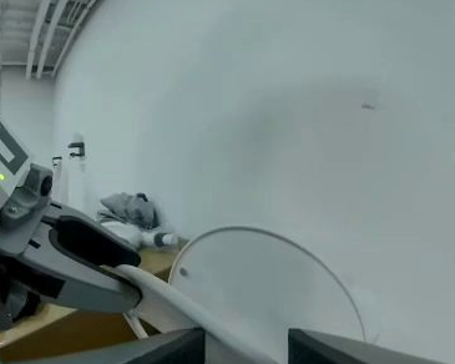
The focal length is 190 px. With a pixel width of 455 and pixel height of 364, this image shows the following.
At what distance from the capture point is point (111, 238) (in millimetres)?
176

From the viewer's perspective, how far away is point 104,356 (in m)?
0.05

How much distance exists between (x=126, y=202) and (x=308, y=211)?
2.057 ft

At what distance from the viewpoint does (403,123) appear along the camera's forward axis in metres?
0.28

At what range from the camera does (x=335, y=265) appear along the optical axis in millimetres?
346

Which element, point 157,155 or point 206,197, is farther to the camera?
point 157,155

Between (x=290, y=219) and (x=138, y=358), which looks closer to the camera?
(x=138, y=358)

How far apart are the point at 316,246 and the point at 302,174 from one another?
0.545ft

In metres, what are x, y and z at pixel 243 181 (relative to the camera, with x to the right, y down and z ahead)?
(0.042, -0.002, 0.492)

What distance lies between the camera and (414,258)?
250mm

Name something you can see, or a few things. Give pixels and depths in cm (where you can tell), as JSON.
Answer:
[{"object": "lid", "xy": [267, 288], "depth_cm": 20.6}, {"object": "seat", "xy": [206, 331]}]

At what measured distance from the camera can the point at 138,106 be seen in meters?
0.80

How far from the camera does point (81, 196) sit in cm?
147.3

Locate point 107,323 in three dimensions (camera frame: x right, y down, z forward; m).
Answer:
(-0.273, 0.285, 0.296)

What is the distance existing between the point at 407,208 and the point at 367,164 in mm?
118

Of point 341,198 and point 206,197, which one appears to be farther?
point 206,197

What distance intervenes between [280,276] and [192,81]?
613mm

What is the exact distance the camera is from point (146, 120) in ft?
2.50
